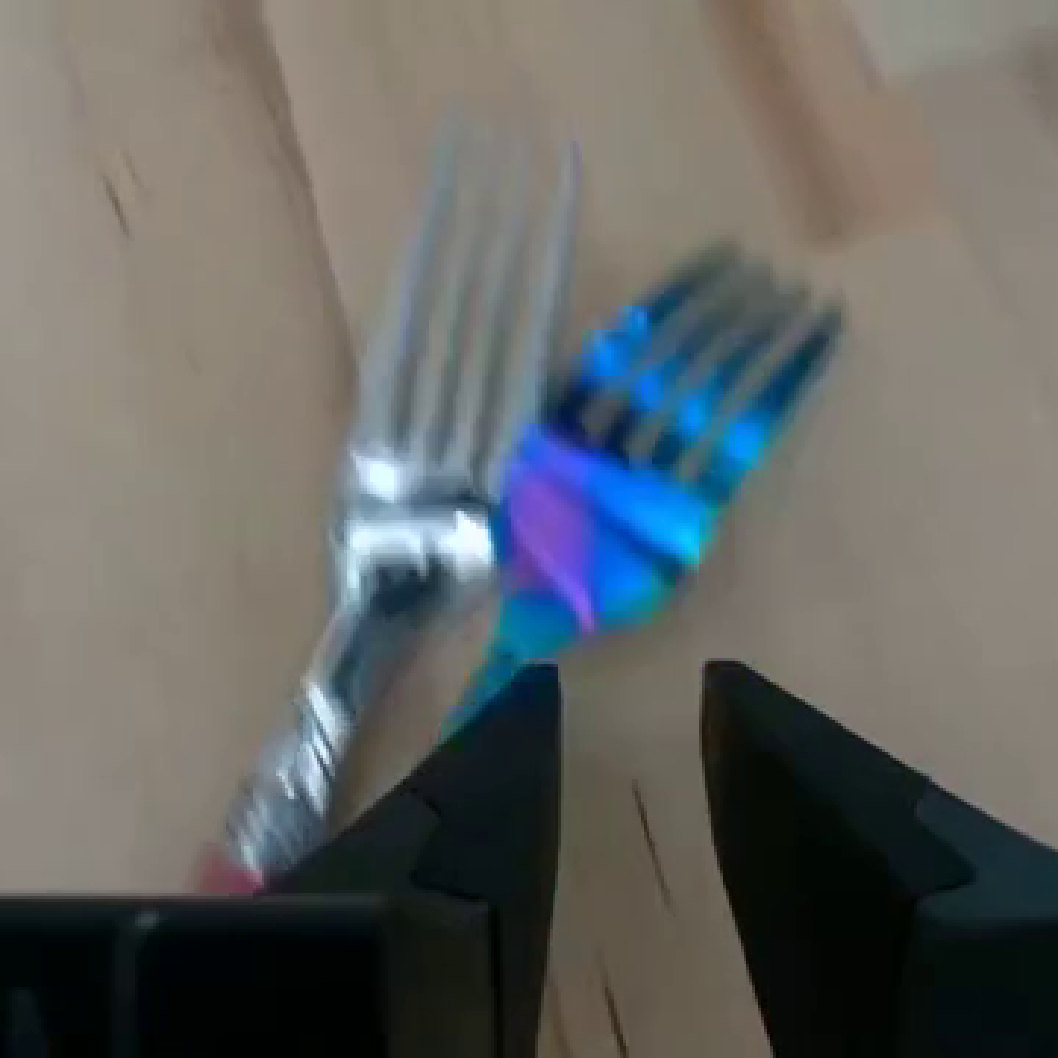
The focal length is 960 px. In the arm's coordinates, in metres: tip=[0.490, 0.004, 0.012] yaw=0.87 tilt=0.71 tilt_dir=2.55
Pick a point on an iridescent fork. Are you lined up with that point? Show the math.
Iridescent fork: pixel (636, 486)
Going straight down, the gripper lands at: (642, 714)
Error right in the picture: about 0.000 m
Error up in the picture: about 0.025 m
Picture right, in the arm's axes = (cos(yaw), sin(yaw)) = (cos(0.87), sin(0.87)) = (0.645, 0.764)
Picture up, in the arm's axes = (-sin(yaw), cos(yaw)) = (-0.764, 0.645)
Move = error right * picture right + error up * picture up = 0.000 * (0.645, 0.764) + 0.025 * (-0.764, 0.645) = (-0.019, 0.016) m
New position = tip + move = (0.490, 0.004) + (-0.019, 0.016) = (0.471, 0.020) m
Distance to move = sqrt((-0.019)^2 + 0.016^2) = 0.025 m
Lined up (within 0.02 m)? 0.025 >= 0.02, so no
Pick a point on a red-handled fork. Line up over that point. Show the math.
Red-handled fork: pixel (392, 559)
Going straight down, the gripper lands at: (642, 714)
Error right in the picture: about -0.032 m
Error up in the picture: about 0.019 m
Picture right, in the arm's axes = (cos(yaw), sin(yaw)) = (cos(0.87), sin(0.87)) = (0.645, 0.764)
Picture up, in the arm's axes = (-sin(yaw), cos(yaw)) = (-0.764, 0.645)
Move = error right * picture right + error up * picture up = -0.032 * (0.645, 0.764) + 0.019 * (-0.764, 0.645) = (-0.035, -0.012) m
New position = tip + move = (0.490, 0.004) + (-0.035, -0.012) = (0.455, -0.008) m
Distance to move = sqrt((-0.035)^2 + (-0.012)^2) = 0.037 m
Lined up before the move (within 0.02 m)? 0.037 >= 0.02, so no
